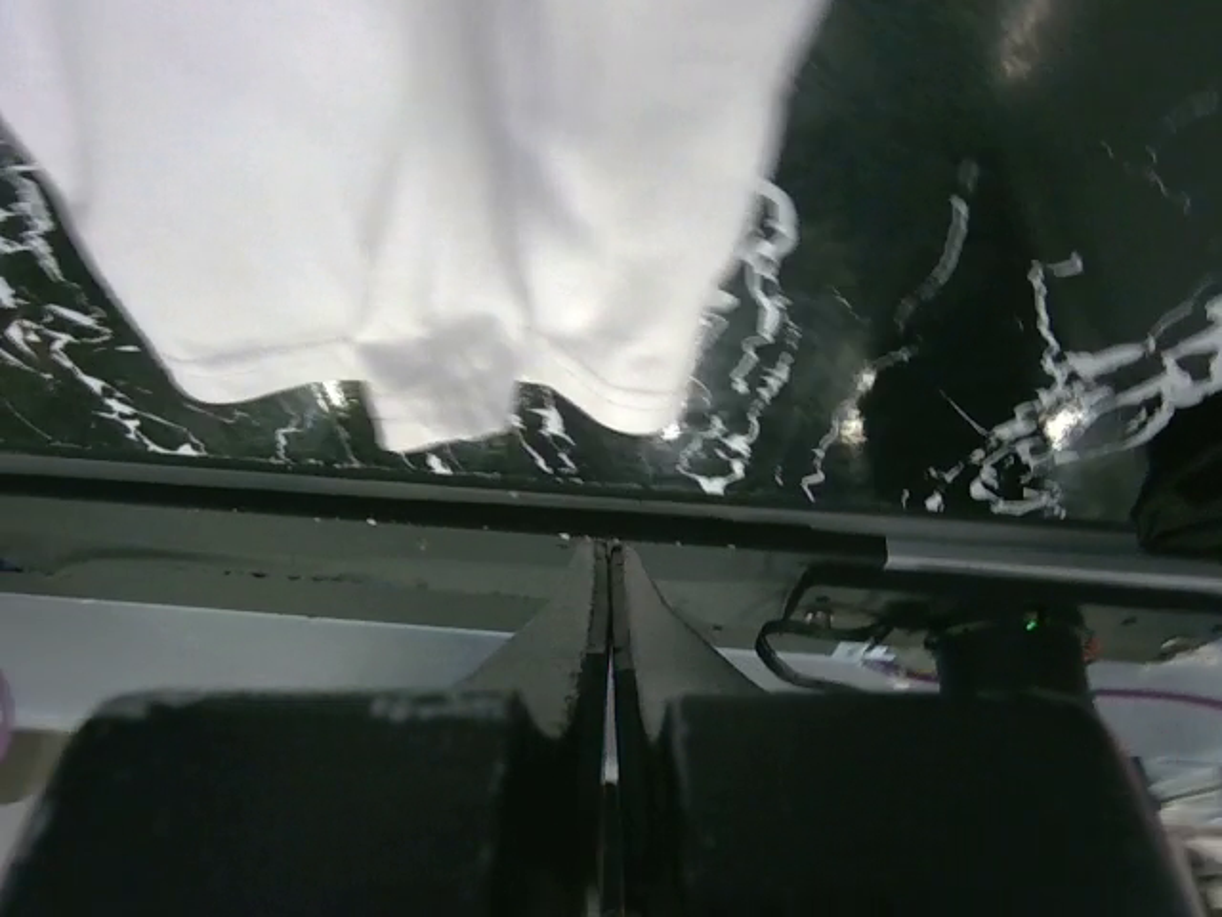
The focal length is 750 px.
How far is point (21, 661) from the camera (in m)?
0.56
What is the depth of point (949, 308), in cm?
20.1
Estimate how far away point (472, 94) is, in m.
0.15
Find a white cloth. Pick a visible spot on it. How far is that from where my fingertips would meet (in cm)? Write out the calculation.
Where the fingertips would meet: at (609, 564), depth ≈ 14.9 cm
White cloth: at (440, 201), depth ≈ 17.3 cm
Ahead = object depth − fingertip depth = 17.3 − 14.9 = 2.4 cm
Right of the fingertips ≈ -4.0 cm
Down from the fingertips ≈ -8.1 cm
Distance = √(ahead² + right² + down²) = √(2.4² + (-4.0)² + (-8.1)²) = 9.3 cm
